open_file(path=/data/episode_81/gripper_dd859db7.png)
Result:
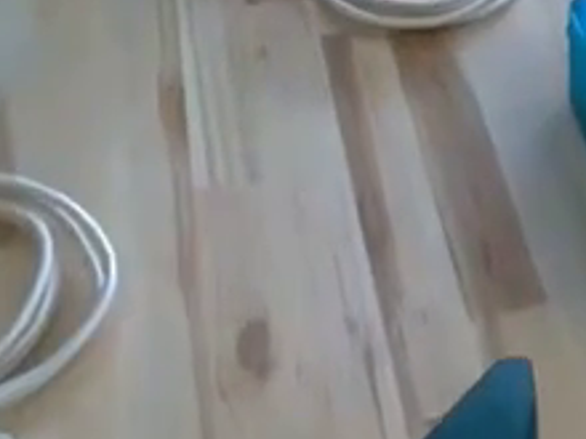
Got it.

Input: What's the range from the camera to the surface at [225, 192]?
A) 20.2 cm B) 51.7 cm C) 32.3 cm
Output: B
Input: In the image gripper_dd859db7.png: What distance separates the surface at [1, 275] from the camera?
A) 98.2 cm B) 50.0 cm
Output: B
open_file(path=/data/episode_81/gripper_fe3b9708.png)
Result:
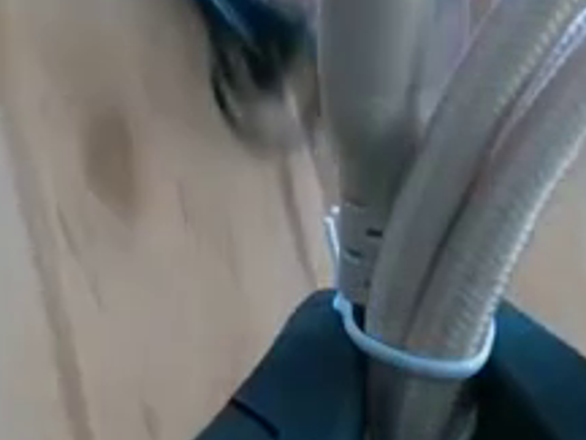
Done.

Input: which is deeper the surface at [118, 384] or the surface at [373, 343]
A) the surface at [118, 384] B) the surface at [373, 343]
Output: A
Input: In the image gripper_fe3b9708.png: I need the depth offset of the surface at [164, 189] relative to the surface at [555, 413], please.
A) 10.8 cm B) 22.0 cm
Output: B
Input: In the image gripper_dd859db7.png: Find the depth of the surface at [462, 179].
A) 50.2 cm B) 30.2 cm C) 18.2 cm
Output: A
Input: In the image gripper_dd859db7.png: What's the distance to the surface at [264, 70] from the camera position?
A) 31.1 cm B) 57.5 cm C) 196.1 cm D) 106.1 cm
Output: B
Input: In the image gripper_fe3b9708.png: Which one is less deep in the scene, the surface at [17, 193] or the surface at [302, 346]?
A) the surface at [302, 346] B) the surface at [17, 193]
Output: A
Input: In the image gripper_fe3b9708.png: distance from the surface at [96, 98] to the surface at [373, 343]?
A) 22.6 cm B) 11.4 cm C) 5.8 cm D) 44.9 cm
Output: A
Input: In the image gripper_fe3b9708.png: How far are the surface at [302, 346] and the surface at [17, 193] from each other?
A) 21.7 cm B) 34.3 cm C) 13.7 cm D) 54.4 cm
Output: A
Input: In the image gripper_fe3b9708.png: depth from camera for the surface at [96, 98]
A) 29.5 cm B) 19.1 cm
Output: A
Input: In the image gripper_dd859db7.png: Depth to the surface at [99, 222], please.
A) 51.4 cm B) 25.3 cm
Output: A
